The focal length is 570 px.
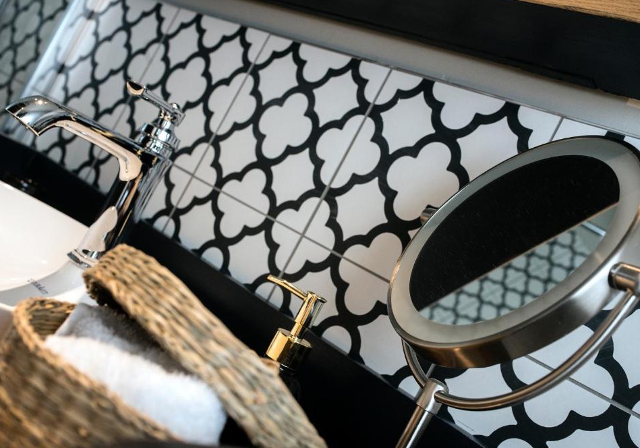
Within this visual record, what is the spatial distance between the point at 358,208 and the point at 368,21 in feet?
0.93

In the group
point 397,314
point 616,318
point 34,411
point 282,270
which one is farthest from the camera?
point 282,270

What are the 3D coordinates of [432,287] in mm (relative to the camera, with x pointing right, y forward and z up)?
(110, 561, -62)

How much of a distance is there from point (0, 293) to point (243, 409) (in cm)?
52

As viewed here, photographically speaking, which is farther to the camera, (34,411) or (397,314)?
(397,314)

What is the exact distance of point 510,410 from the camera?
60cm

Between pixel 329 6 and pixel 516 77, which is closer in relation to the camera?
pixel 516 77

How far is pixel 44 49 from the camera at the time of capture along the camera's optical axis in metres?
1.27

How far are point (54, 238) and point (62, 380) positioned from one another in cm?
70

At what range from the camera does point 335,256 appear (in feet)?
2.59

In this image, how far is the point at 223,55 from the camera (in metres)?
1.04

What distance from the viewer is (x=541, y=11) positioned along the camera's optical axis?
1.79 ft

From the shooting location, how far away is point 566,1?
500 mm

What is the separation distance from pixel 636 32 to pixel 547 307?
0.25 m

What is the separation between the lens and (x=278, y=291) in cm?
82

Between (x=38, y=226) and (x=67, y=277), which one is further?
(x=38, y=226)

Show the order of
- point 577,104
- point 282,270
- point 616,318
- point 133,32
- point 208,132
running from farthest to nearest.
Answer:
1. point 133,32
2. point 208,132
3. point 282,270
4. point 577,104
5. point 616,318

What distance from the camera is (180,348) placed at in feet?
1.01

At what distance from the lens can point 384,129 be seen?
0.81 meters

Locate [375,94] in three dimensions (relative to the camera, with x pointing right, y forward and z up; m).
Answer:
(0.08, 0.84, 0.19)

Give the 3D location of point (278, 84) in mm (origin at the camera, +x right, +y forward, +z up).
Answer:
(-69, 948, 231)

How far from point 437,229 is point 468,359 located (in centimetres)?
19

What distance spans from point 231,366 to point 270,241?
1.80ft
